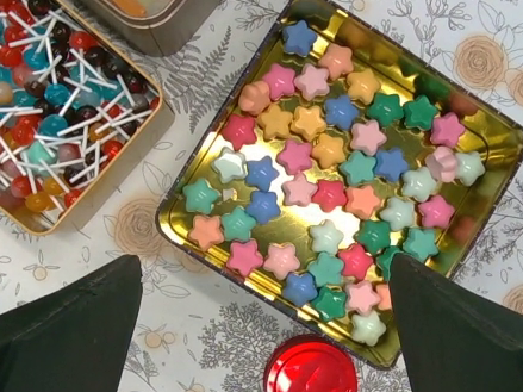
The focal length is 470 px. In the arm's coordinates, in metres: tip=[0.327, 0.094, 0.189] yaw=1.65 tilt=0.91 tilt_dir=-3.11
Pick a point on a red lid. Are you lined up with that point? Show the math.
Red lid: pixel (310, 383)
Where the gripper would land, going straight down: (254, 243)
Gap right in the image ≈ 0.038 m
Gap up in the image ≈ -0.094 m
Image right, in the arm's axes = (cos(yaw), sin(yaw)) = (cos(1.65), sin(1.65)) = (-0.079, 0.997)
Image up, in the arm's axes = (-sin(yaw), cos(yaw)) = (-0.997, -0.079)
Move = gap right × image right + gap up × image up = 0.038 × (-0.079, 0.997) + (-0.094) × (-0.997, -0.079) = (0.091, 0.045) m
Goal = tip + move = (0.327, 0.094) + (0.091, 0.045) = (0.418, 0.139) m
Distance to move = √(0.091² + 0.045²) = 0.102 m
Lined up (within 0.02 m)? 0.102 ≥ 0.02, so no
